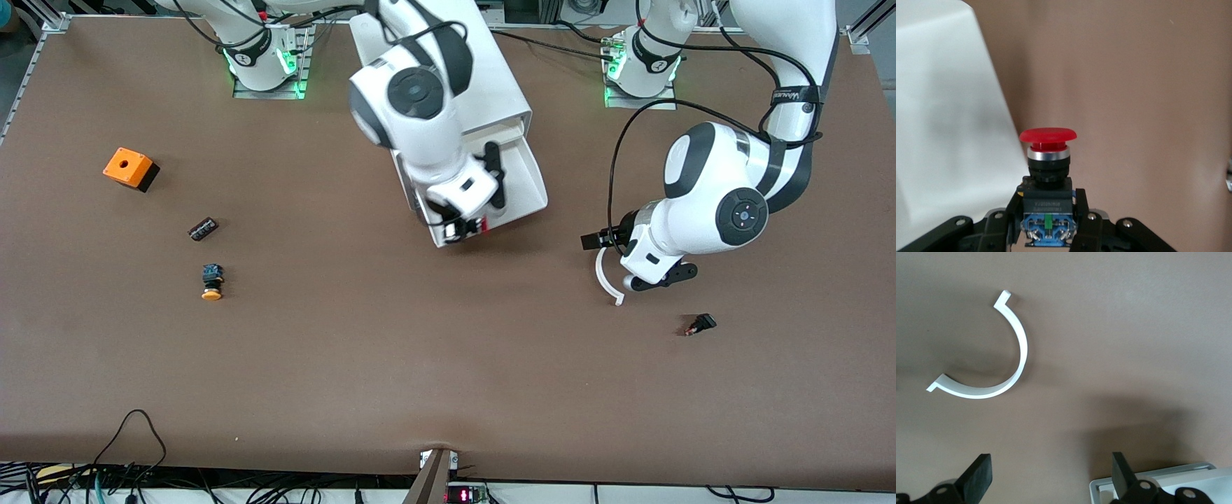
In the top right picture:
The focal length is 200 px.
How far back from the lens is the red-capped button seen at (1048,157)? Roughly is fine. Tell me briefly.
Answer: Approximately 13 centimetres.
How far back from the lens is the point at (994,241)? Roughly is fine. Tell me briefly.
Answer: Approximately 9 centimetres.
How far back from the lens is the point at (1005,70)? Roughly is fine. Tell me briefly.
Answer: Approximately 40 centimetres.
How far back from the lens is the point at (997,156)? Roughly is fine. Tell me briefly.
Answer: Approximately 26 centimetres.
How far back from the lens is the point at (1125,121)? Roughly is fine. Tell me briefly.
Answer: Approximately 43 centimetres.
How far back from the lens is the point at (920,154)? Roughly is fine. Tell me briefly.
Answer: Approximately 25 centimetres.
